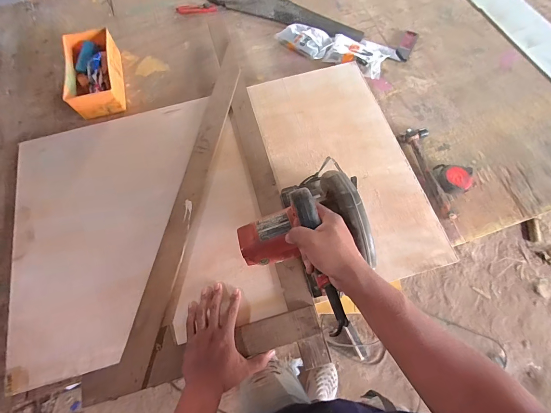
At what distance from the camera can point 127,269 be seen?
638 millimetres

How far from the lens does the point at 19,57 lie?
909 mm

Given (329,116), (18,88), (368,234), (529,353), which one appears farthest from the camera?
(529,353)

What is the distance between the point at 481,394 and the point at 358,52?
0.837 m

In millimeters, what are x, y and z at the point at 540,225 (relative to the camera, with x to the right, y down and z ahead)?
(1392, 100, 1531)

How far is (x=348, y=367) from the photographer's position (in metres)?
1.314

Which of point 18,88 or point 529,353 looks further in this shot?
point 529,353

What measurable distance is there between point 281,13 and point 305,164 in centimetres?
57.4

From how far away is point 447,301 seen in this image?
1.416 meters

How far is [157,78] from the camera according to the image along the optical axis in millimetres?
867

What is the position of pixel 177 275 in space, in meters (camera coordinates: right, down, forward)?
(-0.203, 0.141, 0.598)

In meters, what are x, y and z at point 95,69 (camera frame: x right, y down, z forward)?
(-0.488, -0.372, 0.784)

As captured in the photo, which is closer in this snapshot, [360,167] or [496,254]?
[360,167]

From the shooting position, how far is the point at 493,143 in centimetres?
74.7

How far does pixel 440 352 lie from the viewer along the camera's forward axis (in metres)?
0.340

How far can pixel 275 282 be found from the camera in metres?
0.594

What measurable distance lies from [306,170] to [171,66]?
547mm

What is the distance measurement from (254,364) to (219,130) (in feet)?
1.744

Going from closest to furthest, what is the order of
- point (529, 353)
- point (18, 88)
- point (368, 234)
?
point (368, 234) < point (18, 88) < point (529, 353)

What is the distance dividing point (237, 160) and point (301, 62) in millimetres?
394

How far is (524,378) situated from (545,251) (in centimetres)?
63.4

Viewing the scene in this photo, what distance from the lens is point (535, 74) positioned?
0.821 m

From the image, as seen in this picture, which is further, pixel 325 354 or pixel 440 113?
pixel 440 113
